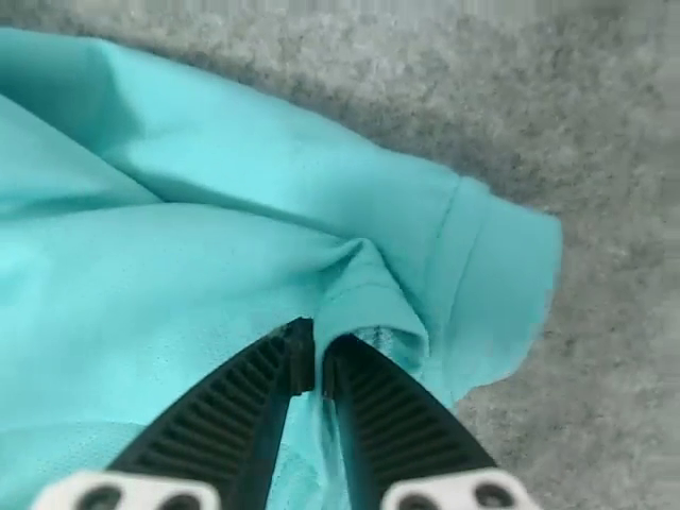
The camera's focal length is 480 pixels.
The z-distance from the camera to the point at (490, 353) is 13 cm.
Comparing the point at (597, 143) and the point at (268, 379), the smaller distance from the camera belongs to the point at (268, 379).
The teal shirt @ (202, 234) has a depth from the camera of 13 cm.
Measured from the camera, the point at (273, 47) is 13 cm away.
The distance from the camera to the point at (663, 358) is 16 cm.
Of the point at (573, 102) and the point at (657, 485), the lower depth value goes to the point at (573, 102).
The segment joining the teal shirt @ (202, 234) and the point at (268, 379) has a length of 5 cm.
